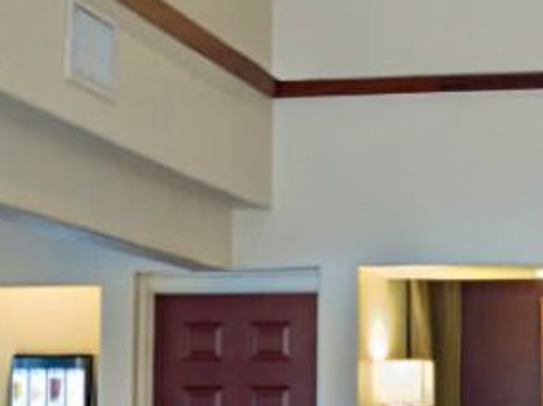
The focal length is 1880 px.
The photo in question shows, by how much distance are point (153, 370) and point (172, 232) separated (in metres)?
1.03

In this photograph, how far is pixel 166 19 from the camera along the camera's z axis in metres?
6.65

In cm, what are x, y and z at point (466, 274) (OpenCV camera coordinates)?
(85, 31, 807)

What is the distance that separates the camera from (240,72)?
7492 mm

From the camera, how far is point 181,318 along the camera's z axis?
8.20 meters

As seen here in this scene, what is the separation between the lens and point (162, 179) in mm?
7135

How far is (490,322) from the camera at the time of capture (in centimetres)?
888

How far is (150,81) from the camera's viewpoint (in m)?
6.60

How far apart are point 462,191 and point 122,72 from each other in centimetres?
195

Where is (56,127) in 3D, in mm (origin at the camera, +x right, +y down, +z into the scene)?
(-664, -234, 6053)

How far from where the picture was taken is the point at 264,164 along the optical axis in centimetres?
790

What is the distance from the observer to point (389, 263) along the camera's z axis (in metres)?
7.80

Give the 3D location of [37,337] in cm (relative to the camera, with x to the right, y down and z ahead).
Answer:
(-110, 65, 919)

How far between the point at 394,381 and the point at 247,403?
646 millimetres

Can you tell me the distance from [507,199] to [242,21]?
130 centimetres

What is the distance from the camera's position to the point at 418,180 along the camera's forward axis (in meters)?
7.80
